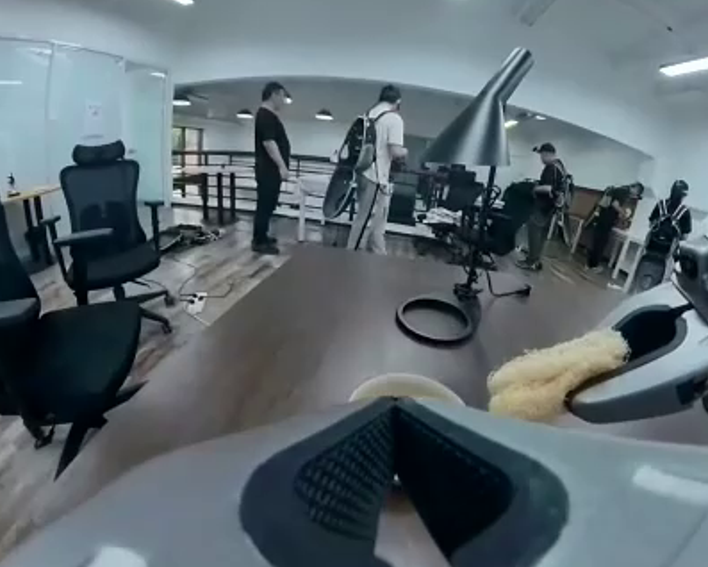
[request] How far is the point at column 459, row 127 away from the point at column 332, row 127 (feet)? Format: JSON
[reply] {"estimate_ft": 13.0}
[request] How much farther from the camera is the point at column 225, row 61 than the point at column 459, row 127 (feet)? Format: JSON
[reply] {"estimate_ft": 8.7}
[request] Estimate how far from the lens the point at column 261, row 47 is. Answer in feet. Format: JSON
[reply] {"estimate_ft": 9.2}
[request] Please determine whether the point at column 532, row 350 is closer to the camera than the point at column 332, row 127. Format: JSON
[reply] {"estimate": true}
